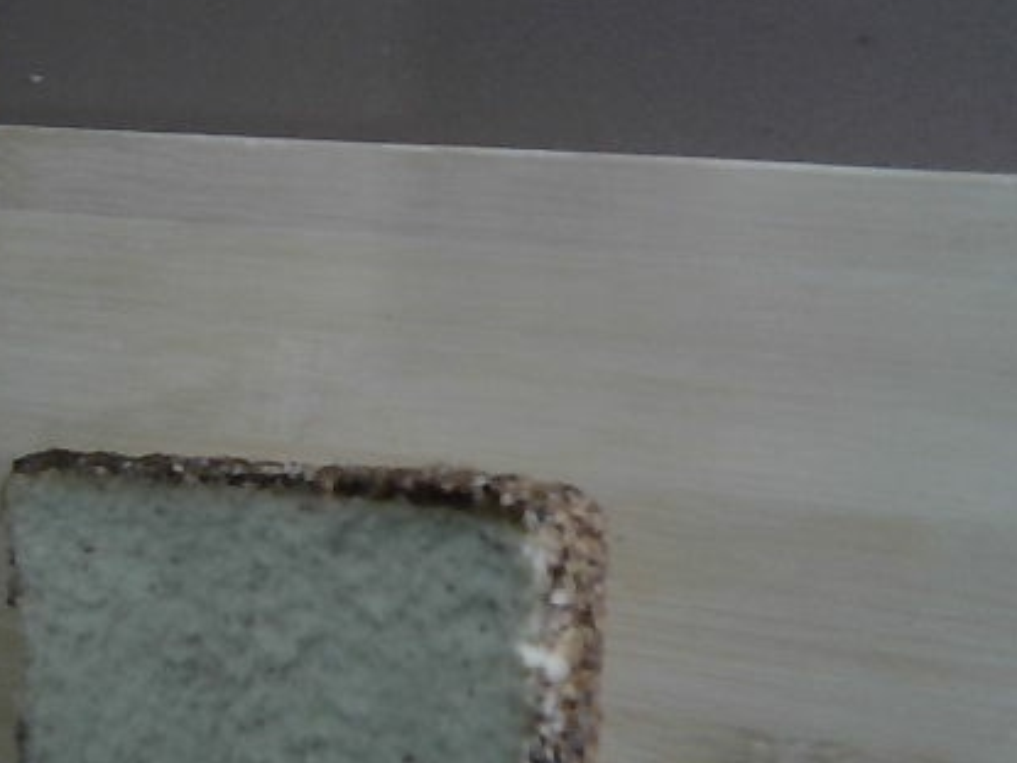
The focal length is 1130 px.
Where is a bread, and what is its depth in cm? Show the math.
Location: (312, 700)
Edge pixels: (23, 726), (596, 726)
Size in the image = 596 − 23 = 573 px
Actual size ≈ 7.9 cm
Depth = focal length × actual size ÷ size in the image = 1130 × 7.9 ÷ 573 = 15.6 cm
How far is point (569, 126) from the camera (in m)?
0.203
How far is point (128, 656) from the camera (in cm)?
15.2
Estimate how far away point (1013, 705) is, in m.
0.164
